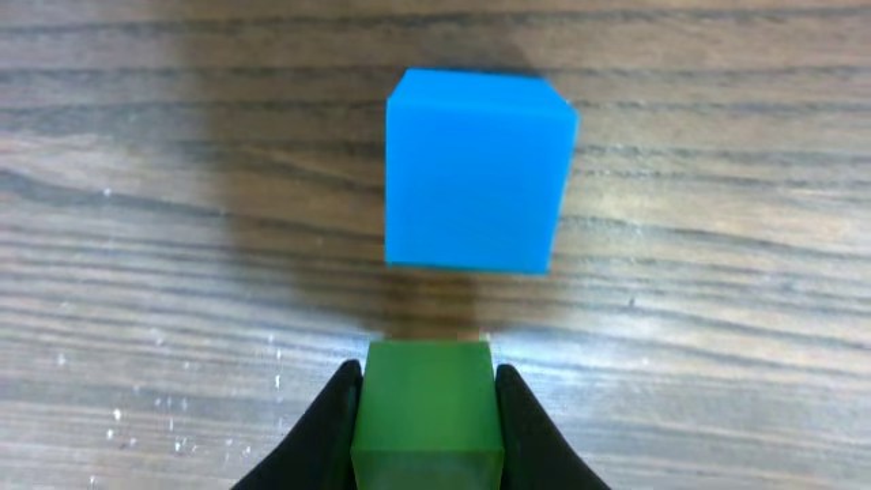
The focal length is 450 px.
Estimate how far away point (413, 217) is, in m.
0.069
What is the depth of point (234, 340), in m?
0.116
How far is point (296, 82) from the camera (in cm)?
8.5
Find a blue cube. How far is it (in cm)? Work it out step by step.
Position in the image: (482, 128)
Opposite edges: (387, 165), (564, 178)
Span in pixels = √((564 - 387)² + (178 - 165)²) = 177 px
True span ≈ 2.6 cm
Distance from the camera = focal length · true span / span in pixels = 450 · 2.6 / 177 = 6.6 cm
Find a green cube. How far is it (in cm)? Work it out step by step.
Position in the image: (428, 430)
Opposite edges: (357, 415), (498, 415)
Span in pixels = 498 - 357 = 141 px
True span ≈ 2.6 cm
Distance from the camera = focal length · true span / span in pixels = 450 · 2.6 / 141 = 8.3 cm
